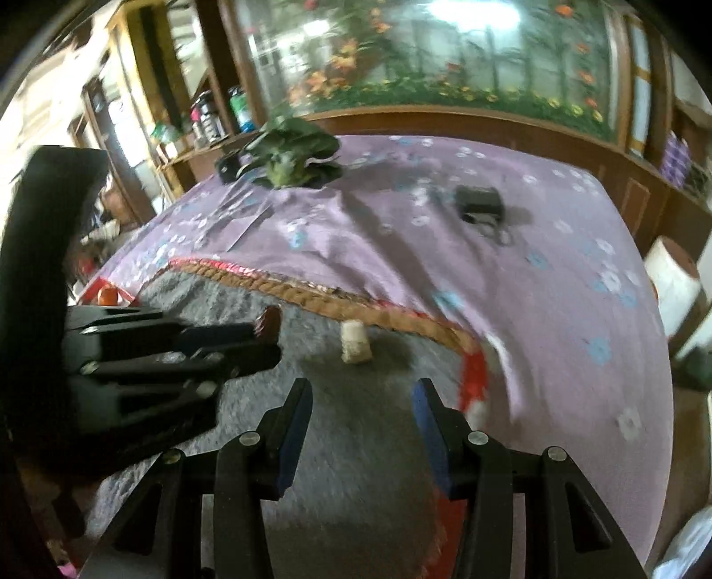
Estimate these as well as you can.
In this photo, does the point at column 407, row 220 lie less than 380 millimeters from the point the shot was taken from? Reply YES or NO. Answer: YES
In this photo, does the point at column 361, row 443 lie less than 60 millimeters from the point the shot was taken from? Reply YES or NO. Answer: NO
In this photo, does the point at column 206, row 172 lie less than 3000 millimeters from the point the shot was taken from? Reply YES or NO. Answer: YES
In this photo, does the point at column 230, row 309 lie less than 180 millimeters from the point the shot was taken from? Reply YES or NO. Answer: NO
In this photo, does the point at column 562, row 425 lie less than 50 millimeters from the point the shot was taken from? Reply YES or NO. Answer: NO
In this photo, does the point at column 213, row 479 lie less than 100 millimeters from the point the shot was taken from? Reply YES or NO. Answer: YES
